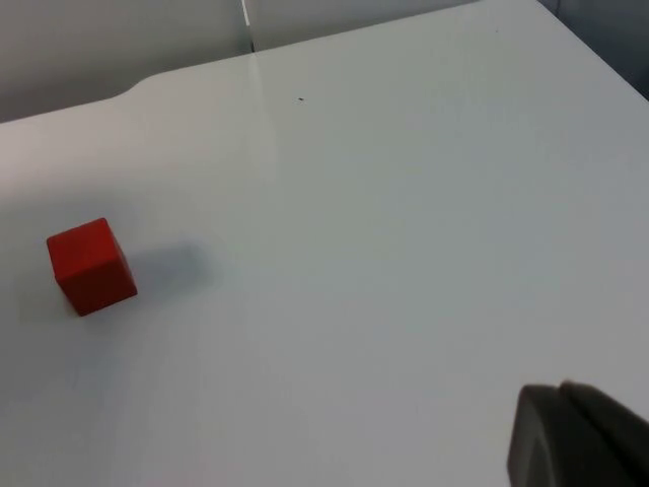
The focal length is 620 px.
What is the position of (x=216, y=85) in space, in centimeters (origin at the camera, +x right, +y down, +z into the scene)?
(-12.4, -20.3, 71.8)

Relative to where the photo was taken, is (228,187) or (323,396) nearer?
(323,396)

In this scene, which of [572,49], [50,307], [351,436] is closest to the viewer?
[351,436]

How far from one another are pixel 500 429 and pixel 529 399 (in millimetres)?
327

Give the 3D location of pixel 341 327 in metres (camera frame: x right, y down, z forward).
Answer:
(0.014, 0.052, 0.481)

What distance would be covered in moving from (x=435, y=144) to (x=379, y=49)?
0.19m

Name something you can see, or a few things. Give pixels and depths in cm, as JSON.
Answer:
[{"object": "cube", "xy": [92, 266], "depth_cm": 48.0}]

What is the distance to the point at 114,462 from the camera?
42.5 cm

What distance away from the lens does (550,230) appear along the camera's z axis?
52.8 centimetres

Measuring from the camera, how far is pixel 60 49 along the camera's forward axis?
0.72 meters

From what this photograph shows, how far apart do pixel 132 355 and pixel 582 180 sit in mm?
419

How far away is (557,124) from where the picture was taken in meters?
0.62

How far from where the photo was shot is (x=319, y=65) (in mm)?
726

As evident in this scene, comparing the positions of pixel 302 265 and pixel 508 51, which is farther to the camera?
pixel 508 51

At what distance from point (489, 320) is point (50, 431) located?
0.33 metres

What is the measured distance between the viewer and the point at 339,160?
0.61m

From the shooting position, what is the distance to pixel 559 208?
1.786 ft

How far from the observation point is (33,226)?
1.919ft
